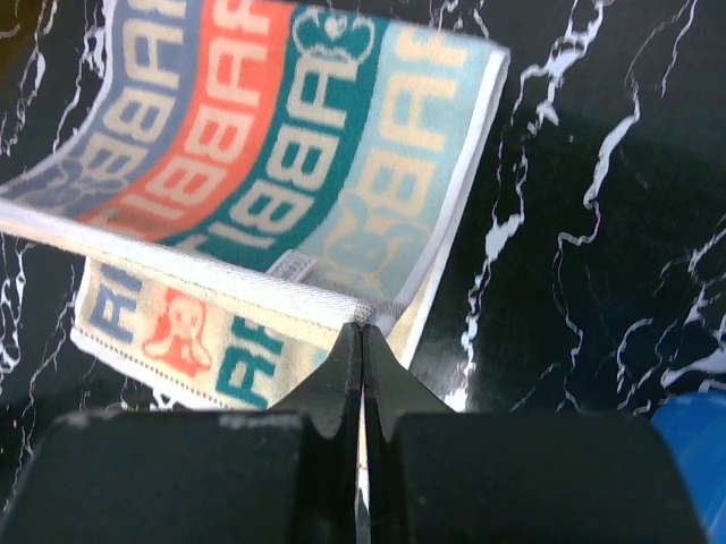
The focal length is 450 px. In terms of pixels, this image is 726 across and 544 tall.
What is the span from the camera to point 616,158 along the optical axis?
22.7 centimetres

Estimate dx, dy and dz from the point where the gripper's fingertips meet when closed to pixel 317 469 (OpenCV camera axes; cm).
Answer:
(-0.3, 0.0, -10.5)

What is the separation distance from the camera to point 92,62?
32.7 cm

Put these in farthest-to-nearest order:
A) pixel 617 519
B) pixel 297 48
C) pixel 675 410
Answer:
pixel 297 48 → pixel 675 410 → pixel 617 519

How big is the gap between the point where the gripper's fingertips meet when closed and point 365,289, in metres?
0.079

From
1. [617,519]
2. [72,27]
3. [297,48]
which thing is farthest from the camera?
[72,27]

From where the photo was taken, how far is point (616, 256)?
228 mm

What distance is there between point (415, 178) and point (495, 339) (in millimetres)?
101

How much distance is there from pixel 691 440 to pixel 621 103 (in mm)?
162

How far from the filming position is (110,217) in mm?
239

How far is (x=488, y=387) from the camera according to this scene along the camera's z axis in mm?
250

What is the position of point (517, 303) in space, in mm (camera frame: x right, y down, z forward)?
(83, 14, 244)

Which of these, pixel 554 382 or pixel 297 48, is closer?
pixel 554 382

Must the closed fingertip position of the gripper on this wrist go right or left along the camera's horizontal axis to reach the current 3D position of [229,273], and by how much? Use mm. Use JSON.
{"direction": "left", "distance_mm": 49}

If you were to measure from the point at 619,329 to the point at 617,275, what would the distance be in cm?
2.8

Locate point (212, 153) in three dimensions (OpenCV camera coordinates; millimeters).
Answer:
(-98, -78, 281)

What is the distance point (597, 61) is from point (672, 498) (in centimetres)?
25.4

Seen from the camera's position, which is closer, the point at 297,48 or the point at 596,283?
the point at 596,283

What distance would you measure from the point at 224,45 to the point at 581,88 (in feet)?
0.704

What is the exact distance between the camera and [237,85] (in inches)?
11.02

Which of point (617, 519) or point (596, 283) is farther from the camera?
point (596, 283)

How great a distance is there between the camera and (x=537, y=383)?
242 mm

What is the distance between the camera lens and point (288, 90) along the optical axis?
270mm

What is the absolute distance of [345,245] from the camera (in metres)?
0.247

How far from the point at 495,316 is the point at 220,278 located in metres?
0.152

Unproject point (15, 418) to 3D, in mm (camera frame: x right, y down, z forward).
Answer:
(-294, 118, 367)

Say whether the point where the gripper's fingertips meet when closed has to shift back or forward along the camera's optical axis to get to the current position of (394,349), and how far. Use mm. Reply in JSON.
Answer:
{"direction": "forward", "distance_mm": 116}
